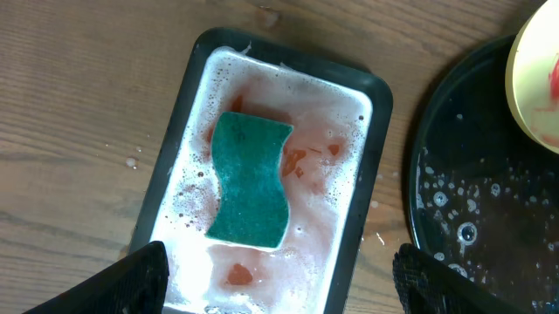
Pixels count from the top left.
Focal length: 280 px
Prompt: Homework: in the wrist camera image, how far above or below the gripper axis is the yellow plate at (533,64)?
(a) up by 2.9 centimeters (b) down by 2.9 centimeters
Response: (a)

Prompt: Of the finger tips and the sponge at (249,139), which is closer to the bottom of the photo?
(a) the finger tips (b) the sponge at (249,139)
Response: (a)

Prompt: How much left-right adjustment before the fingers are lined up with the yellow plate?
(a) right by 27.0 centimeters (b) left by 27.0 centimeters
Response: (a)

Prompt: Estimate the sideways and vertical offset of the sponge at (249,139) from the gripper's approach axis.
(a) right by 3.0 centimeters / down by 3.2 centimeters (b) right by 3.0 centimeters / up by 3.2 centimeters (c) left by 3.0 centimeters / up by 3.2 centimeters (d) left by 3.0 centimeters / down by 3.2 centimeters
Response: (d)

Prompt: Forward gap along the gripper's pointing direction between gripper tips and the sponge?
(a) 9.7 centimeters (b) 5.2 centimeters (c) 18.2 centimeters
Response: (c)

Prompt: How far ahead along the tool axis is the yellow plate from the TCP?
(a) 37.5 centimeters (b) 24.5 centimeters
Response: (b)

